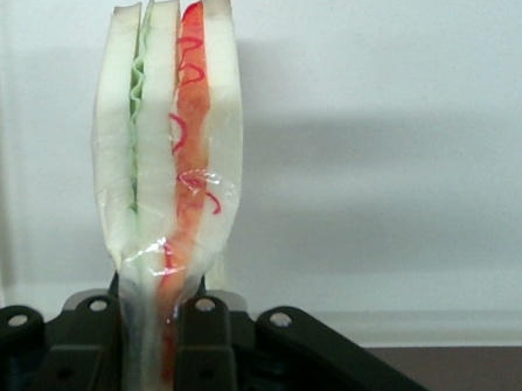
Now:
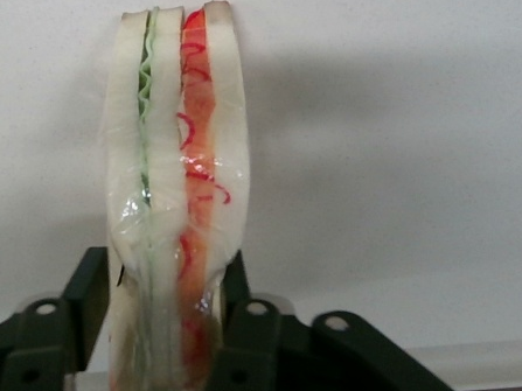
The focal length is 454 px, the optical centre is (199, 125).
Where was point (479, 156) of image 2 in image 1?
[456, 156]
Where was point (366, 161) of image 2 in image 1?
[369, 154]
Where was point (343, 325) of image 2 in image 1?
on the gripper
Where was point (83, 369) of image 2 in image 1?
on the gripper
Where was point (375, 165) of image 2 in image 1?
[376, 157]
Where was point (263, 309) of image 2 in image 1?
on the gripper
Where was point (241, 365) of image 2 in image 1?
on the gripper
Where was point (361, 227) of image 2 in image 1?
[363, 205]
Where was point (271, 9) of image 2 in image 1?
[305, 35]
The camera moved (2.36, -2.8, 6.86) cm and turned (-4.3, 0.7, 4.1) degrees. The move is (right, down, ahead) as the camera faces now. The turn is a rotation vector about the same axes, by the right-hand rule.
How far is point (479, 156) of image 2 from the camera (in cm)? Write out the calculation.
In image 1: (456, 156)
Lens distortion: small
Corrected for the turn = (456, 156) rotated by (4.3, -0.7, -4.1) degrees = (449, 104)
Parallax in y = 104 − 156 = -52 px
Pixels from centre = 104 − 125 = -21 px
Depth = (focal length × move down − pixels from centre × move ahead) ÷ parallax = (454 × (-2.8) − (-21) × 6.86) ÷ (-52) = (-1271.2 − (-144.06)) ÷ (-52) = -1127.14 ÷ (-52) = 21.7 cm
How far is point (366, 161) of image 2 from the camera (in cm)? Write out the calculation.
In image 1: (369, 154)
Lens distortion: small
Corrected for the turn = (369, 154) rotated by (4.3, -0.7, -4.1) degrees = (363, 108)
Parallax in y = 108 − 161 = -53 px
Pixels from centre = 108 − 125 = -17 px
Depth = (focal length × move down − pixels from centre × move ahead) ÷ parallax = (454 × (-2.8) − (-17) × 6.86) ÷ (-53) = (-1271.2 − (-116.62)) ÷ (-53) = -1154.58 ÷ (-53) = 21.8 cm
